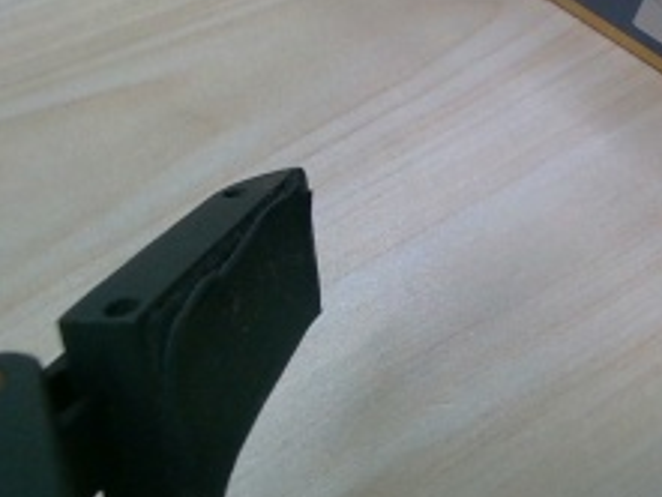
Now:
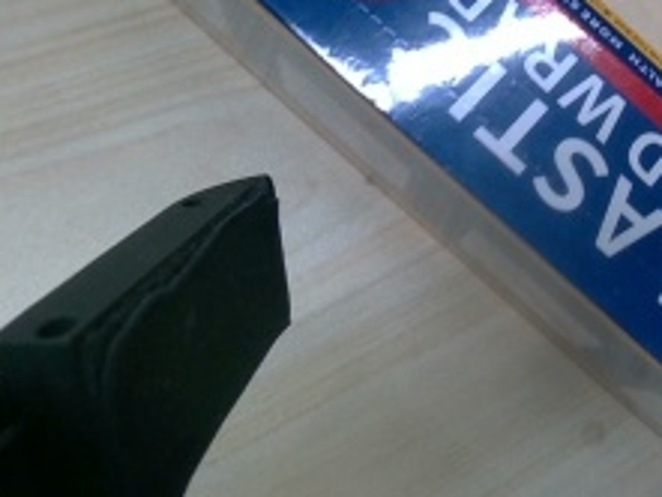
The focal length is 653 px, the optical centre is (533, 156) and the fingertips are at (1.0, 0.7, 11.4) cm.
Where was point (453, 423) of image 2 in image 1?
[651, 182]
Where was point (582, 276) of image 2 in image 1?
out of view
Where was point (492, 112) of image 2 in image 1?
out of view
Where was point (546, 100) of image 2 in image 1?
out of view
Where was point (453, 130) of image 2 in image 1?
out of view
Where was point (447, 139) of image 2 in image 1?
out of view
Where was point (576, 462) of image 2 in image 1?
out of view
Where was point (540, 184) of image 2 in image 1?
out of view
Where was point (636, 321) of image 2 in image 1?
out of view
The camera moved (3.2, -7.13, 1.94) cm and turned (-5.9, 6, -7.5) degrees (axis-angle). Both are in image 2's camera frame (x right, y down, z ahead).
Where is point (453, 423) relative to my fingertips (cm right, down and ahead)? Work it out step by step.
Match in image 1: (651, 182)
Lens distortion: small
With the camera's turn undone = (651, 182) rotated by (5.9, -6, 7.5) degrees = (582, 125)
Shift in y = 125 − 423 = -298 px
Pixels from centre = 125 − 156 = -31 px
Depth = (focal length × move down − pixels from centre × move ahead) ÷ shift = (653 × (-7.13) − (-31) × 1.94) ÷ (-298) = (-4655.89 − (-60.14)) ÷ (-298) = -4595.75 ÷ (-298) = 15.4 cm
Right of the camera = (x − centre x) × depth ÷ focal length = (453 − 533) × 15.4 ÷ 653 = -1.9 cm
Down from the camera = (y − centre y) × depth ÷ focal length = (423 − 156) × 15.4 ÷ 653 = 6.3 cm
From the fingertips = (right, down, depth) − fingertips = (-1.9, 6.3, 15.4) − (1.0, 0.7, 11.4) = (-2.9, 5.6, 4.0) cm
Would closing now pinch that exact spot? no
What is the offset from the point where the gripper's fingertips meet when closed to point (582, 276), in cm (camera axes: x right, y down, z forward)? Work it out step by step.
Match in image 1: out of view, so can't triangulate
Estimated depth ≈ 11.5 cm
Right of the camera = (x − centre x) × depth ÷ focal length = (582 − 533) × 11.5 ÷ 653 = 0.9 cm
Down from the camera = (y − centre y) × depth ÷ focal length = (276 − 156) × 11.5 ÷ 653 = 2.1 cm
From the fingertips = (right, down, depth) − fingertips = (0.9, 2.1, 11.5) − (1.0, 0.7, 11.4) = (-0.1, 1.4, 0.1) cm
Would closing now pinch that exact spot? maybe
